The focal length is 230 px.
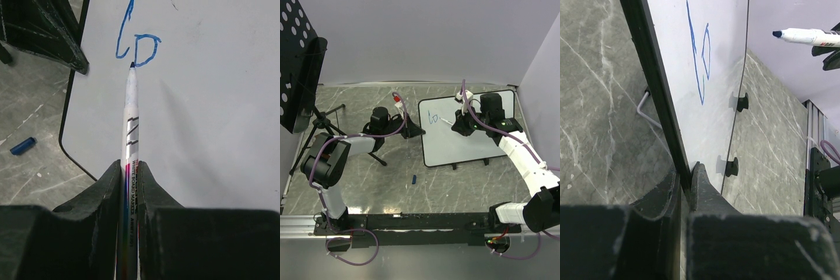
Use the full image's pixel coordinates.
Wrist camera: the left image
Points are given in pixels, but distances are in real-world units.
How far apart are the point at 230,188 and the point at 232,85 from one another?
10.3 centimetres

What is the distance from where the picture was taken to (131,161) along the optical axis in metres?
0.127

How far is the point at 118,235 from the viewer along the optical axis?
0.108 meters

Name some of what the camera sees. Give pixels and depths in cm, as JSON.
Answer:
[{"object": "marker", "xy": [131, 116], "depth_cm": 13.6}]

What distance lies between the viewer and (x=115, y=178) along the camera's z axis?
0.379ft

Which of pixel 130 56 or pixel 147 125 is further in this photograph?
pixel 147 125

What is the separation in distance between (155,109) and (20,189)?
0.282 m

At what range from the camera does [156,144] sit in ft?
0.781

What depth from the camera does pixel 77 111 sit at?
276mm

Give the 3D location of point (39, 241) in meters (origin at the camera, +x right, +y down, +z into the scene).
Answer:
(-0.016, 0.016, 0.036)

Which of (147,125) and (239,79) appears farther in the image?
(147,125)

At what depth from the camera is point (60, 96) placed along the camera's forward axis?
1.234 ft

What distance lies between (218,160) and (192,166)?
30mm

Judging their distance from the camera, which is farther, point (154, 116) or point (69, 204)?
point (154, 116)

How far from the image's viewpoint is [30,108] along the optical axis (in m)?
0.378

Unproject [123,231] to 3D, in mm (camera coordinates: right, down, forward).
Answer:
(-8, 43, 107)

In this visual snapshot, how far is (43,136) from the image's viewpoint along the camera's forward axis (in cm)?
37.2
